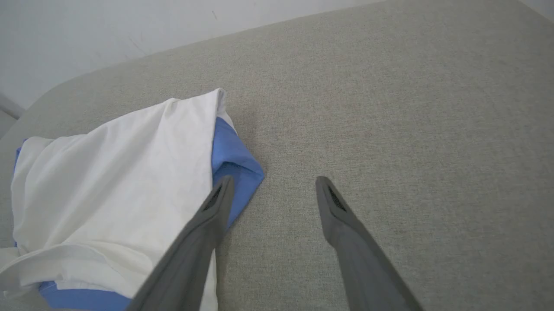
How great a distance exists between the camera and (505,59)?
0.224 meters

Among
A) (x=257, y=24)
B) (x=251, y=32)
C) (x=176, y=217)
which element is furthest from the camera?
(x=257, y=24)

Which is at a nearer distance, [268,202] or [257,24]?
[268,202]

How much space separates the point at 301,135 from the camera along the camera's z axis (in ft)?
0.713

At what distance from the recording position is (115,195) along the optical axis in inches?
8.66

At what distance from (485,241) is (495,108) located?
0.129m

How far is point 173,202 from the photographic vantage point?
18.9 centimetres

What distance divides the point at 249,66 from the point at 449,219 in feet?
0.953

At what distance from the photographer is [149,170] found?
213 millimetres

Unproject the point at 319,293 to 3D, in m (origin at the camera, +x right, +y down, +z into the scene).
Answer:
(0.032, 0.103, 0.157)

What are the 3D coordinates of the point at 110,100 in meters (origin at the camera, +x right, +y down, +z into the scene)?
(-0.285, -0.094, 0.357)

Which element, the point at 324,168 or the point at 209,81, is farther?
the point at 209,81

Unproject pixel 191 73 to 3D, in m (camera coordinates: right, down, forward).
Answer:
(-0.136, -0.131, 0.340)

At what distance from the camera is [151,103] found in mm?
311

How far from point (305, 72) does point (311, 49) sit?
5.5 centimetres

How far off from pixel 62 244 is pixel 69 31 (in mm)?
701

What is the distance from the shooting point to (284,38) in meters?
0.344

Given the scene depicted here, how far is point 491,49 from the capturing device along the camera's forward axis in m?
0.238

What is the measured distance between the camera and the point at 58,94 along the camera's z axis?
0.461m

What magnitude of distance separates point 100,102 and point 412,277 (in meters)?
0.493

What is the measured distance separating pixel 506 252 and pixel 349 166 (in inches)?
4.78

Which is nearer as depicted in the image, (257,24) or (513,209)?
(513,209)

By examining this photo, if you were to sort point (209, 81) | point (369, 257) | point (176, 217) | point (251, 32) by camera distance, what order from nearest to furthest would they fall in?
point (369, 257), point (176, 217), point (209, 81), point (251, 32)
